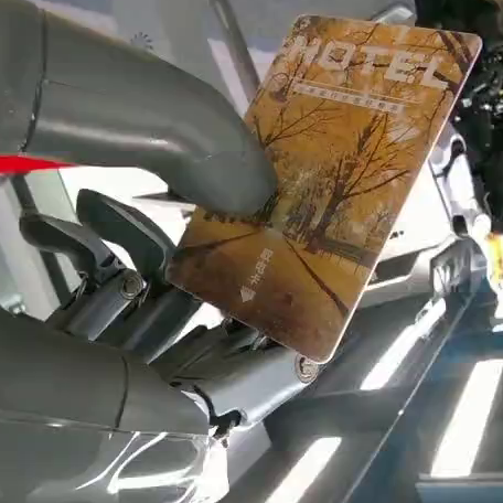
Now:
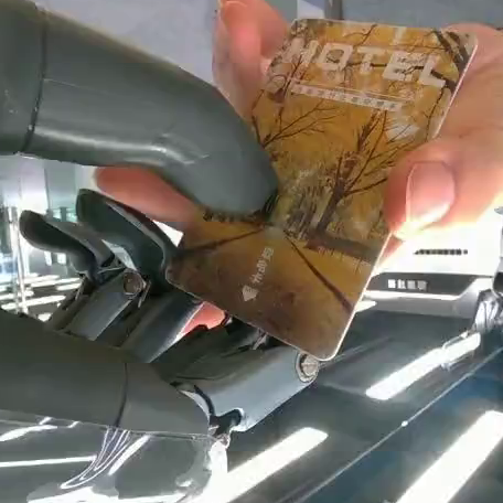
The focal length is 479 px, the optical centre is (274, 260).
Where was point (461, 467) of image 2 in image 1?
[475, 418]
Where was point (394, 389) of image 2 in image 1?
[386, 375]
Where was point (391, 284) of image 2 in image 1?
hidden
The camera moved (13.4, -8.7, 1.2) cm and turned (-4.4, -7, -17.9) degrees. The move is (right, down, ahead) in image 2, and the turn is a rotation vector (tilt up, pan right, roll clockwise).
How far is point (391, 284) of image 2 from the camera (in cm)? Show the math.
In image 1: hidden, so can't triangulate
Depth ~ 767.1 cm
